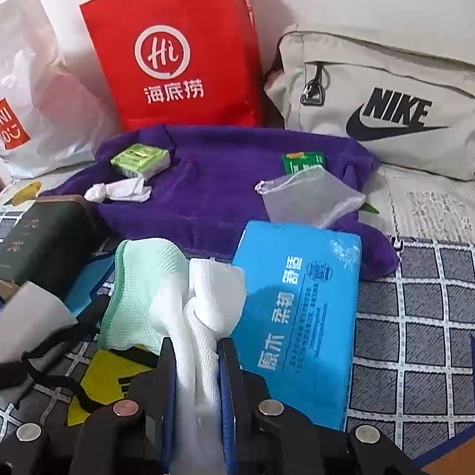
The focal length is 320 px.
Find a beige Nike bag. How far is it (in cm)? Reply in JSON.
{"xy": [419, 102], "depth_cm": 27.9}
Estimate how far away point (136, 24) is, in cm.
34.0
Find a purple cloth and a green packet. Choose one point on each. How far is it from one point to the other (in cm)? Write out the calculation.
Purple cloth: at (204, 199), depth ≈ 35.2 cm
Green packet: at (141, 160), depth ≈ 40.1 cm
Offset across the image ≈ 10.6 cm
Depth offset = 40.1 − 35.2 = 4.9 cm
Straight-line distance = √(offset across the image² + depth offset²) = √(10.6² + 4.9²) = 11.7 cm
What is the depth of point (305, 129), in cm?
37.3
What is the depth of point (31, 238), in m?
0.274
